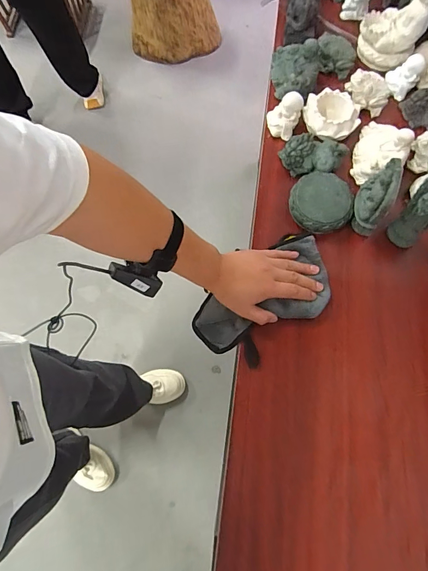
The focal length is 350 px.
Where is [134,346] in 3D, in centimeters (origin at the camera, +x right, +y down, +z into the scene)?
(-33.0, 25.3, 148.8)

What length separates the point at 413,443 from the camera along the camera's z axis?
511 millimetres

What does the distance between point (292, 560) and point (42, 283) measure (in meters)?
1.626

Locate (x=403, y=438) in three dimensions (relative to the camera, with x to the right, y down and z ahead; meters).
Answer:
(0.281, 0.226, 0.513)

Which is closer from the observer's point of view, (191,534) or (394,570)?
(394,570)

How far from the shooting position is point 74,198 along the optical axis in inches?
13.75

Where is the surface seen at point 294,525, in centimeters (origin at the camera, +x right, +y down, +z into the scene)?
(11.6, 34.2, 50.2)

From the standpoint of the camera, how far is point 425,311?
587mm

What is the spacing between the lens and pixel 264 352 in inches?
22.46

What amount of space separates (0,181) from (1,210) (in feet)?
0.071

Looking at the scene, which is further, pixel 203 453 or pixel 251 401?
pixel 203 453

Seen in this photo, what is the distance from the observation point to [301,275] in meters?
0.577

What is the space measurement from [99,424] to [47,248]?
97.2 cm

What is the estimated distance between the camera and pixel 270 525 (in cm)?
50.7

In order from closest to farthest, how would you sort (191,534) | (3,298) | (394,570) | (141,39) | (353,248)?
(394,570)
(353,248)
(191,534)
(3,298)
(141,39)

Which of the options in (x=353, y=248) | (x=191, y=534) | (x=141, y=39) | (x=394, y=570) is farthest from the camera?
(x=141, y=39)

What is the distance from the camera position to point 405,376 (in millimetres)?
542

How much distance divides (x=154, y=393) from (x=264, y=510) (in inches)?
35.11

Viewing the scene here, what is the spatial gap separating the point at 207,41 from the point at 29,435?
2.048 metres

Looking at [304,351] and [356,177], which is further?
[356,177]

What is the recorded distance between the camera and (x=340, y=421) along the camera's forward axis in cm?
52.5

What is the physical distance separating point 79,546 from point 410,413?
1295 mm

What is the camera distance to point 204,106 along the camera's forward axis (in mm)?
1961
